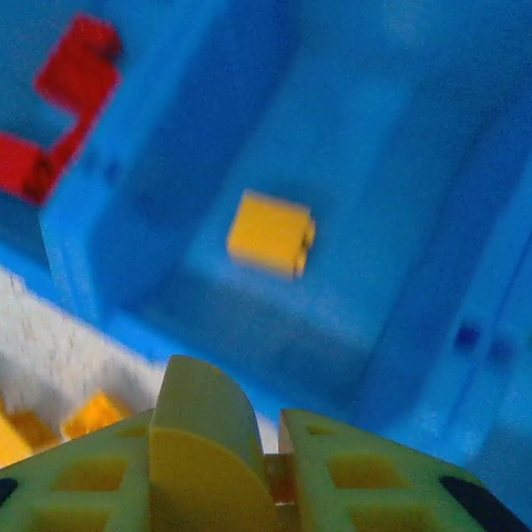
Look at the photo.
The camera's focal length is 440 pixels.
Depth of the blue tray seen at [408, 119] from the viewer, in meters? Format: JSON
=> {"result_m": 0.268}
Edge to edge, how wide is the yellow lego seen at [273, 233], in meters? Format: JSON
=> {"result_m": 0.044}
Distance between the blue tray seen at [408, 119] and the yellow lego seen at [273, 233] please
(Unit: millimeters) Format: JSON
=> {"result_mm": 120}
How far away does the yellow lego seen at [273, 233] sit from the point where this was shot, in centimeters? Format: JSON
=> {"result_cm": 23.5}
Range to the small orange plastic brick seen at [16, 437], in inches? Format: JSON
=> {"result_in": 9.4}
